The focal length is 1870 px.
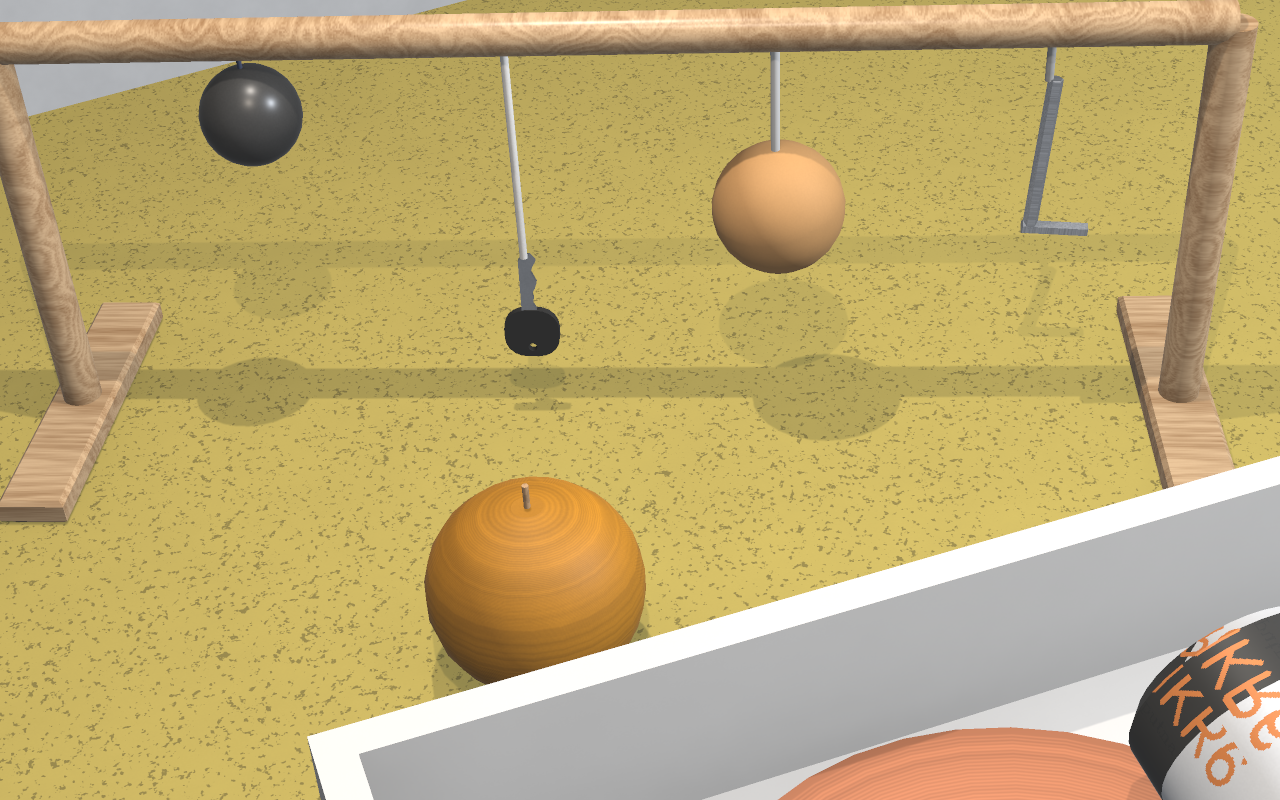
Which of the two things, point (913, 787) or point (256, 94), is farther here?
point (256, 94)

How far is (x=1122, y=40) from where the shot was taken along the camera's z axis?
733mm

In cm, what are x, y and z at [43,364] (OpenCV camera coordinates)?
(-29.4, -1.7, 92.2)

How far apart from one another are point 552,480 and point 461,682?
0.089 metres

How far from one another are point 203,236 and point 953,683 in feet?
1.695

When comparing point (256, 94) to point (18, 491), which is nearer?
point (256, 94)

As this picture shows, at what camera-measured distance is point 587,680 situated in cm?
62.4

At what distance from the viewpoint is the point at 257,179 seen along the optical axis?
1061mm

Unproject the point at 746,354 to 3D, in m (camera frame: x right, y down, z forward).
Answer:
(0.051, -0.022, 0.900)

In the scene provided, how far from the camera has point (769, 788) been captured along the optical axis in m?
0.676

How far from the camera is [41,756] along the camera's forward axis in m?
0.710

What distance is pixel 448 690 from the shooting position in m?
0.728

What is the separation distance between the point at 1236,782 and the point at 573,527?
0.251m

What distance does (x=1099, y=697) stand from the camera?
705mm

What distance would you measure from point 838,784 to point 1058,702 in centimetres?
10.1

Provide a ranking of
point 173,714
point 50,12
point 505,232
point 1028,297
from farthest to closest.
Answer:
point 50,12, point 505,232, point 1028,297, point 173,714

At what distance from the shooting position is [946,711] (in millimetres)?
694
